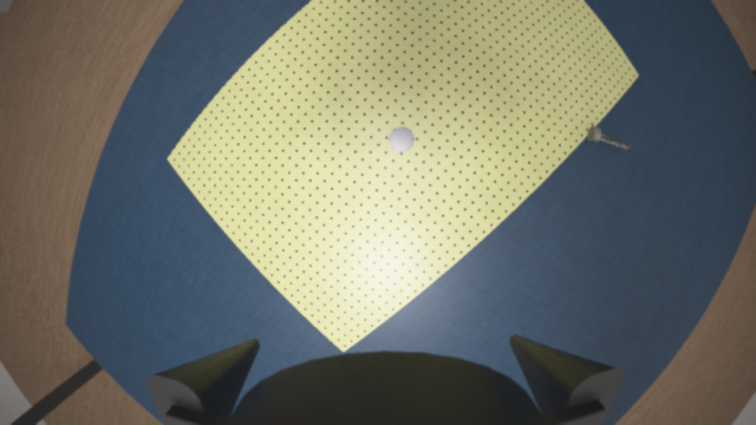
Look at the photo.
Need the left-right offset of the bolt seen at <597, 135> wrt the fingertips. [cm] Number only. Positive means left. -23.6
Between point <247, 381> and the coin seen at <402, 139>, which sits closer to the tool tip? coin seen at <402, 139>
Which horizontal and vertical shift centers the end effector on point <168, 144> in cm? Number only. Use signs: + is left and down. [26.3, -10.4]
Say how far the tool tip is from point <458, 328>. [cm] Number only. 25.2
